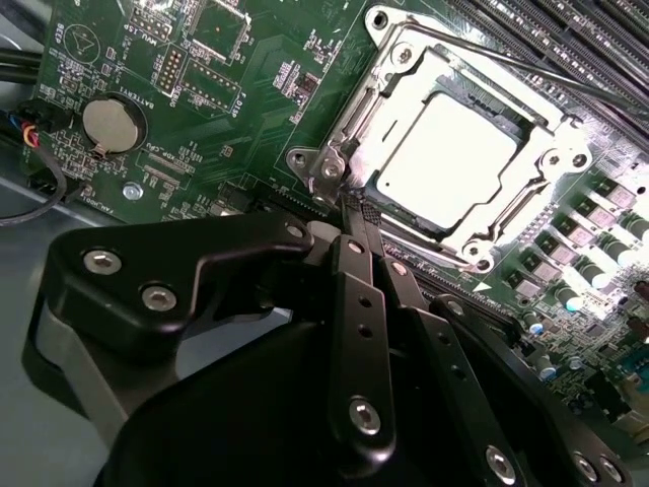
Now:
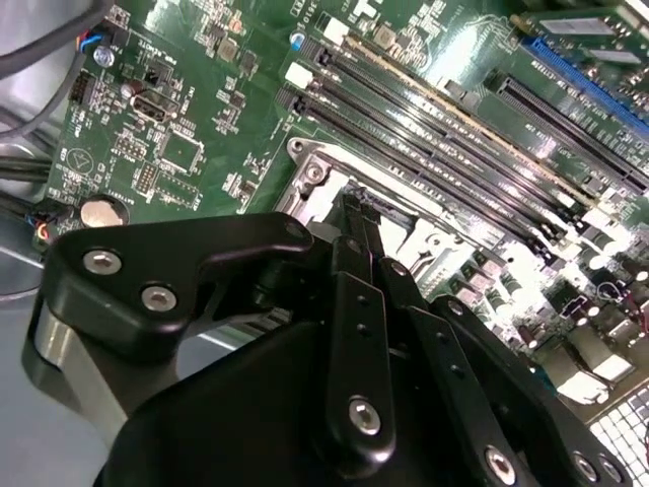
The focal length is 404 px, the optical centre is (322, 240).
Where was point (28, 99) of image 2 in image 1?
out of view
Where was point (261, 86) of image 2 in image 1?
out of view
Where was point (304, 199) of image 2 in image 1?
[385, 96]
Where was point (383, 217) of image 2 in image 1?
[488, 125]
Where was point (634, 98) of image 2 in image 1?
out of view
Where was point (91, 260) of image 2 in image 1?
on the gripper
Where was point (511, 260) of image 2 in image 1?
[642, 190]
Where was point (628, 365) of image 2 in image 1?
out of view
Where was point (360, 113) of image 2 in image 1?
out of view
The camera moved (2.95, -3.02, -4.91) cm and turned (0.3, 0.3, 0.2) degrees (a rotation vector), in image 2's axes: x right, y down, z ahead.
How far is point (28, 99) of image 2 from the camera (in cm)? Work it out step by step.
In image 1: out of view, so can't triangulate
Depth ≈ 18.8 cm
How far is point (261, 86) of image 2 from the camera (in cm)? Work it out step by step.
In image 1: out of view, so can't triangulate
Depth ≈ 17.1 cm
